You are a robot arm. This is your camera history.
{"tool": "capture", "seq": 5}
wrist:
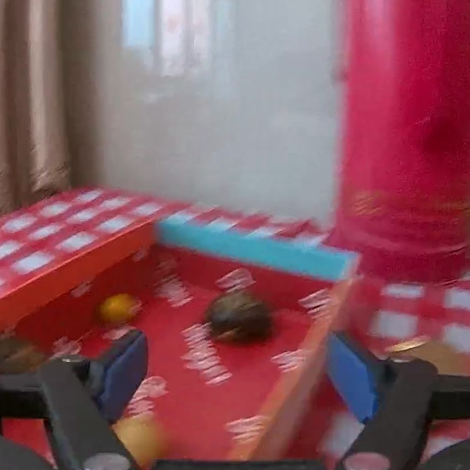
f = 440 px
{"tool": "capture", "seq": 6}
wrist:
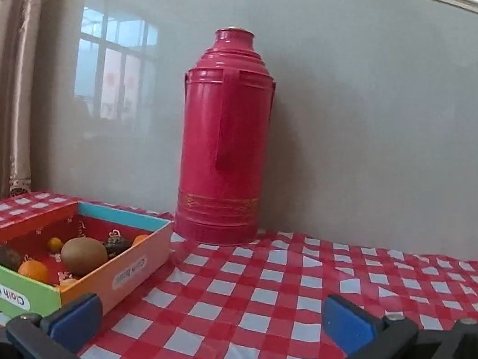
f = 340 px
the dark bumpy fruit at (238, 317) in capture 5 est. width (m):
0.05
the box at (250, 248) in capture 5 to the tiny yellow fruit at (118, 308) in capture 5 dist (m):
0.11
